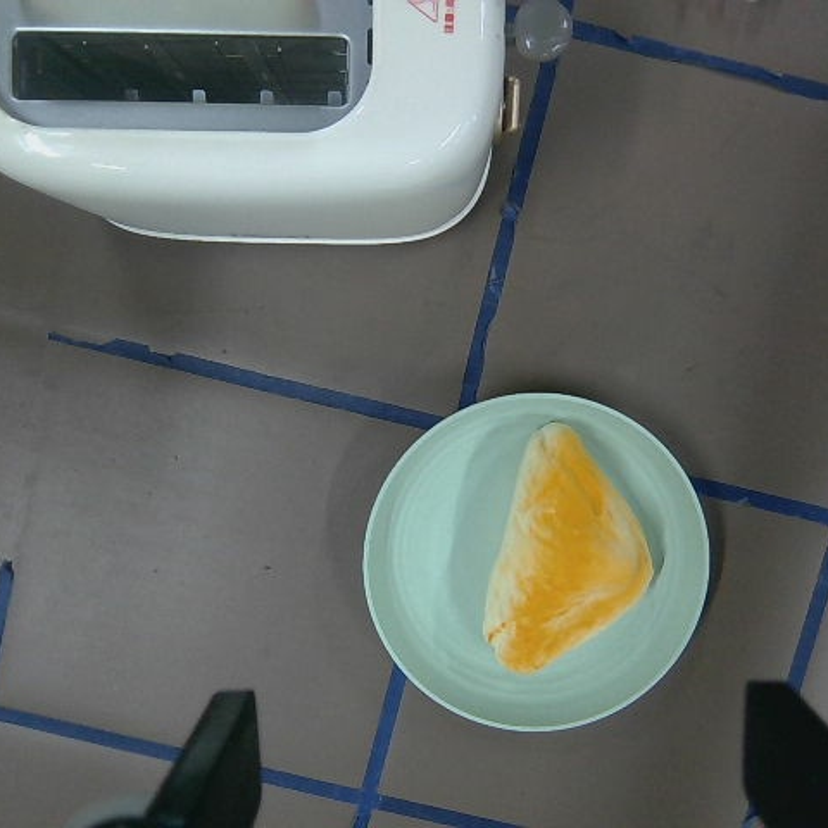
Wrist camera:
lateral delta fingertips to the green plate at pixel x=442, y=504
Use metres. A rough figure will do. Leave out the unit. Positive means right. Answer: -0.01
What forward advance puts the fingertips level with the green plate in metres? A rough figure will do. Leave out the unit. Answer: 0.31
